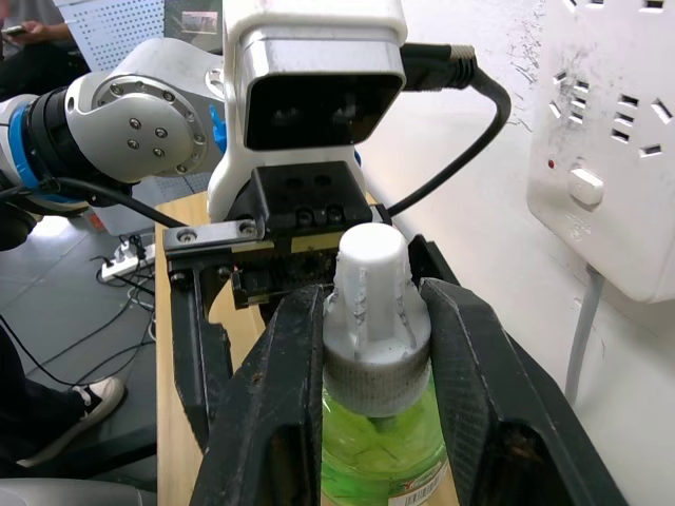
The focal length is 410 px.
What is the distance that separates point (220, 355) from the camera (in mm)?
113

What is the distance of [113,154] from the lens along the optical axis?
20.9 cm

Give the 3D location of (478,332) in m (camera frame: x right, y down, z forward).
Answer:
(0.025, 0.014, 0.072)

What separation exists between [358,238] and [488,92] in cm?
11.3

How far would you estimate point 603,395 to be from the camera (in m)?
0.267

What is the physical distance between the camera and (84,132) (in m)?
0.201

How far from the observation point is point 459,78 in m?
0.147

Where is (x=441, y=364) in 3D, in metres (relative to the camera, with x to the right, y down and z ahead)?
(0.021, 0.023, 0.084)

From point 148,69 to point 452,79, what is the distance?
0.138 meters

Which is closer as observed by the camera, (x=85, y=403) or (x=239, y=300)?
(x=239, y=300)

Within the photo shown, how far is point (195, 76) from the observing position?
0.198 m

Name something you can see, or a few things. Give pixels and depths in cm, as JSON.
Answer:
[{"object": "power strip", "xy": [611, 158], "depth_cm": 17.6}, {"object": "ribbed white cap", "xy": [370, 306], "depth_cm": 8.4}]

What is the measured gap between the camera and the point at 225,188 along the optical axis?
0.151 m

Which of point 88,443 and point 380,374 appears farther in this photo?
point 88,443

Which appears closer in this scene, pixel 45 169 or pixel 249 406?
pixel 249 406

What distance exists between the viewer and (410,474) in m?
0.117

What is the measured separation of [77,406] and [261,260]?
109.5cm

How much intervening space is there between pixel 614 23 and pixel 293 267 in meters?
0.154
